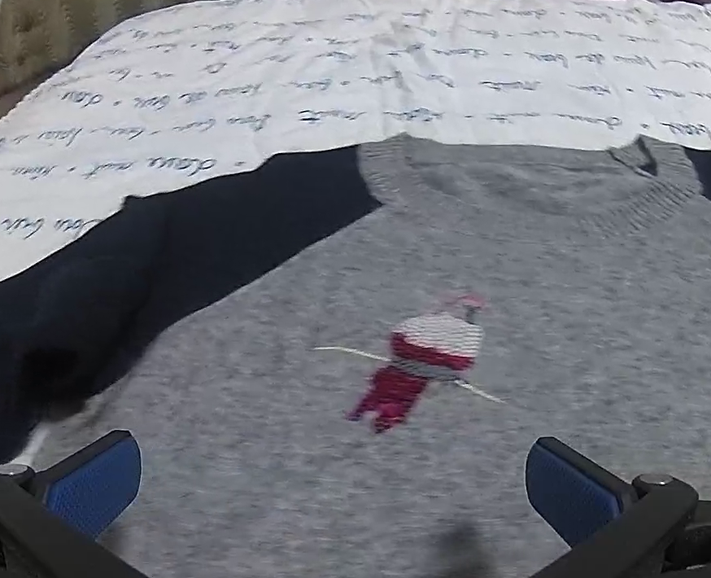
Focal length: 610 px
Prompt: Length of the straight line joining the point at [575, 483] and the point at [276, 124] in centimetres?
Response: 36.3

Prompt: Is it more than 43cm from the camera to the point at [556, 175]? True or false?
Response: false

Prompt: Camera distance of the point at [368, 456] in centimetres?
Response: 20.7

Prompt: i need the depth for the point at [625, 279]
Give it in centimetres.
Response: 26.8

